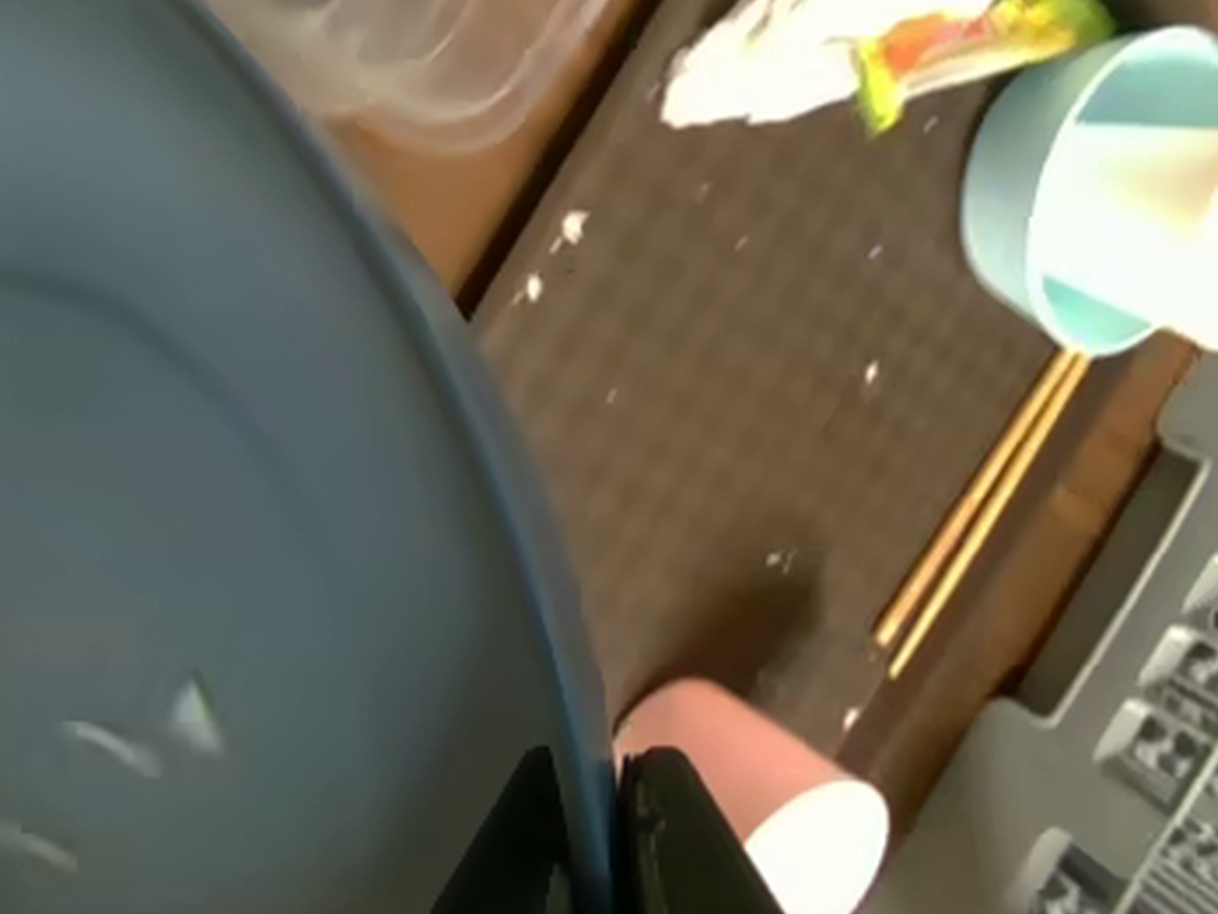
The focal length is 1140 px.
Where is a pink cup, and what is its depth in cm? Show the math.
Pixel: (810, 817)
Endpoints: (663, 690), (864, 891)
Span in the image = sqrt((864 - 663)**2 + (891 - 690)**2) = 284 px
Actual span ~ 9.9 cm
Depth = focal length * actual span / span in the image = 1140 * 9.9 / 284 = 39.7 cm
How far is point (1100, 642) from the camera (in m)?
0.54
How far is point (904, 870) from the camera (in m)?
0.57
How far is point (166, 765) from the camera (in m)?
0.13
